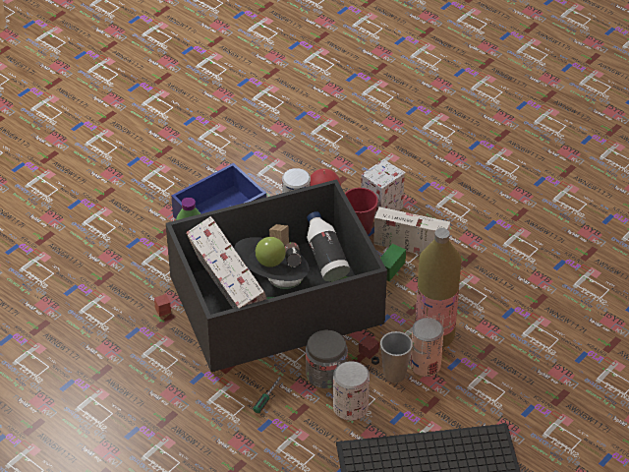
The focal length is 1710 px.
Prompt: What's the span of the cup @ (395, 355) along its longest direction (m)? Tell me briefly.
Response: Best guess, 0.11 m.

Prompt: How far should the jaws open to grab the can @ (427, 347) (m)? Tell me briefly.
Response: I'd estimate 0.06 m.

Prompt: In this image, is the cup @ (395, 355) narrower than 0.035 m?
Response: No

Prompt: For this image, determine the depth of the block @ (280, 233). In m, please. Tell me briefly.
Response: Somewhere near 3.74 m.

Prompt: How much distance separates the camera from the cup @ (395, 355) (m)? Tell me briefly.
Response: Roughly 3.56 m.

